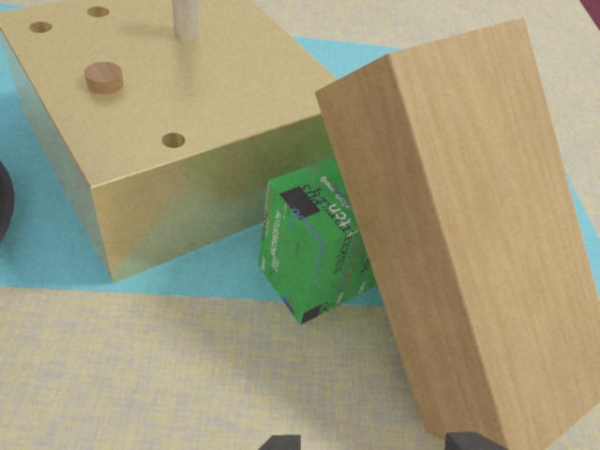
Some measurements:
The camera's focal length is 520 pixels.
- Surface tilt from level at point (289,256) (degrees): 90
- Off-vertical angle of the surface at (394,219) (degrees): 0
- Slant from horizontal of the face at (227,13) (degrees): 0
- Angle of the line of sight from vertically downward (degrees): 41
